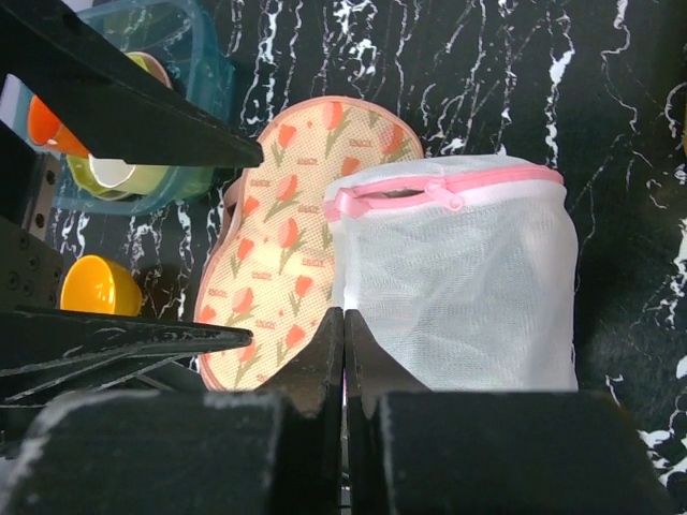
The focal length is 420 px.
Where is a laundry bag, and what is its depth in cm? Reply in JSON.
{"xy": [456, 247], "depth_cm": 22.5}
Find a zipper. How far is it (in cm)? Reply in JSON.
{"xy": [354, 201], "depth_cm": 23.4}
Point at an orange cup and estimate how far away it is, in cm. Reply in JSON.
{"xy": [48, 133], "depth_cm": 50.2}
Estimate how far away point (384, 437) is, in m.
0.033
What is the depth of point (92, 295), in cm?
54.4
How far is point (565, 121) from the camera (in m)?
0.335
